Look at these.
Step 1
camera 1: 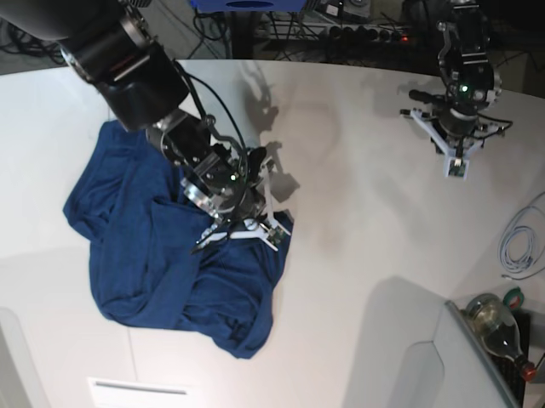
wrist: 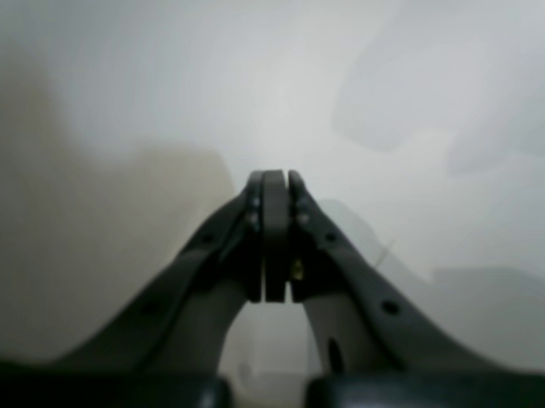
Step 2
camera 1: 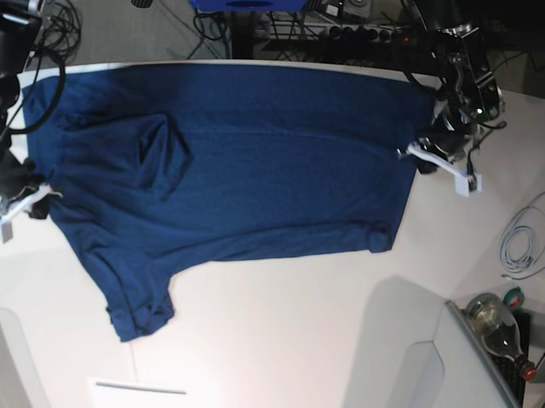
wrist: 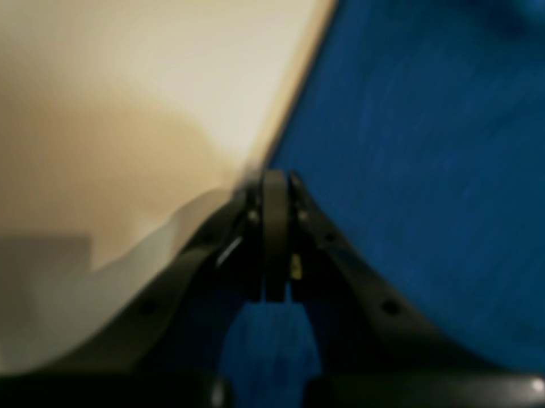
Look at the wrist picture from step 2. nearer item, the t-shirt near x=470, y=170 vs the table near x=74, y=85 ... The table.
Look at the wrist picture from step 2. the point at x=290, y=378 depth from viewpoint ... 139 millimeters.
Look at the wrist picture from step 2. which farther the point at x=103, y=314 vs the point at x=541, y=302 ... The point at x=541, y=302.
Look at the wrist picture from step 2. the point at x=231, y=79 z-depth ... 134 millimeters.
